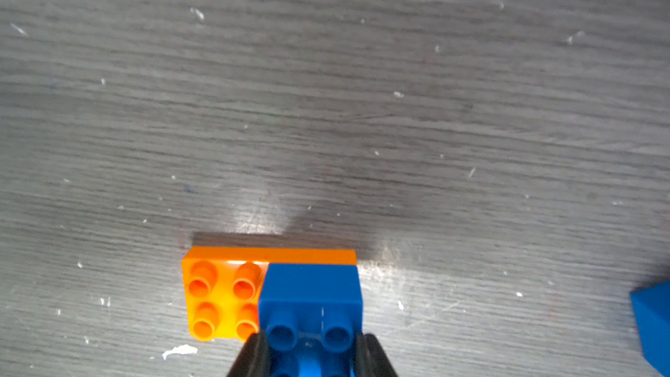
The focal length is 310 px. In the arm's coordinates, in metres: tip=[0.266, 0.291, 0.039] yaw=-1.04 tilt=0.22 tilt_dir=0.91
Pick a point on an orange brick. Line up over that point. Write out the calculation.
Orange brick: at (224, 273)
Spot straight below the gripper: (326, 347)
Offset right in the image ≈ -0.038 m
Offset up in the image ≈ 0.011 m
Image right, in the arm's axes = (cos(yaw), sin(yaw)) = (cos(-1.04), sin(-1.04)) = (0.506, -0.862)
Image up, in the arm's axes = (-sin(yaw), cos(yaw)) = (0.862, 0.506)
Move = offset right × image right + offset up × image up = -0.038 × (0.506, -0.862) + 0.011 × (0.862, 0.506) = (-0.010, 0.038) m
Target = tip + move = (0.266, 0.291) + (-0.010, 0.038) = (0.256, 0.329) m
Length of the move = √((-0.010)² + 0.038²) = 0.039 m
Lined up before moving (within 0.02 m)? 0.039 ≥ 0.02, so no
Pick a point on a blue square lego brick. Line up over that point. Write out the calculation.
Blue square lego brick: at (311, 298)
Spot straight below the gripper: (326, 347)
Offset right in the image ≈ -0.004 m
Offset up in the image ≈ 0.016 m
Image right, in the arm's axes = (cos(yaw), sin(yaw)) = (cos(-1.04), sin(-1.04)) = (0.506, -0.862)
Image up, in the arm's axes = (-sin(yaw), cos(yaw)) = (0.862, 0.506)
Move = offset right × image right + offset up × image up = -0.004 × (0.506, -0.862) + 0.016 × (0.862, 0.506) = (0.012, 0.012) m
Target = tip + move = (0.266, 0.291) + (0.012, 0.012) = (0.278, 0.303) m
Length of the move = √(0.012² + 0.012²) = 0.017 m
Lined up before moving (within 0.02 m)? 0.017 < 0.02, so yes
